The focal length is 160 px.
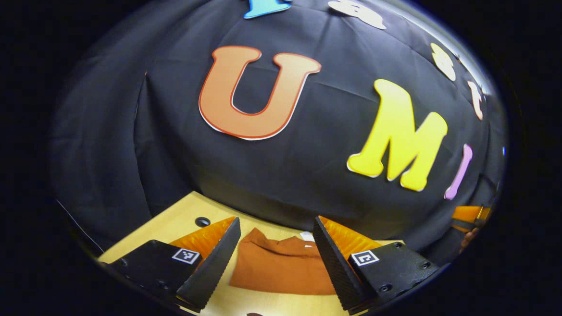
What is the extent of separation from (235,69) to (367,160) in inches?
22.58

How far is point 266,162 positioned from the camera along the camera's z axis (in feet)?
1.696

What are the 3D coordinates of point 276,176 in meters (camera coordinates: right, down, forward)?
(-0.015, 0.071, 0.528)

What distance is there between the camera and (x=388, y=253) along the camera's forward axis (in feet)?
0.200

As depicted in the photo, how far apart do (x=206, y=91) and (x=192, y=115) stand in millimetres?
116

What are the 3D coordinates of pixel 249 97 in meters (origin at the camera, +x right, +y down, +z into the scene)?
(-0.104, -0.225, 0.463)

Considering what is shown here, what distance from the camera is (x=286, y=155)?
50.2 cm

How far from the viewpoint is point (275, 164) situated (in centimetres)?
51.6

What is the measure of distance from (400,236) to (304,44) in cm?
106.2

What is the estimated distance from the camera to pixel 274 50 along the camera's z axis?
407 millimetres

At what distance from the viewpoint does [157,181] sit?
1.831 feet

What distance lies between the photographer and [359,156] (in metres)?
0.461

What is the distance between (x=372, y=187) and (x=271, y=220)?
1.493ft

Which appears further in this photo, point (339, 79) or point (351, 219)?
point (351, 219)

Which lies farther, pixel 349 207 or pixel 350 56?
pixel 349 207

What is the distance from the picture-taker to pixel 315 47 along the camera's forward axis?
1.278 feet

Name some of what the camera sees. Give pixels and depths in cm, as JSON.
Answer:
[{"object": "worktop", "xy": [178, 224], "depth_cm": 48.3}, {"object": "orange garment", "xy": [283, 269], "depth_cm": 39.5}]
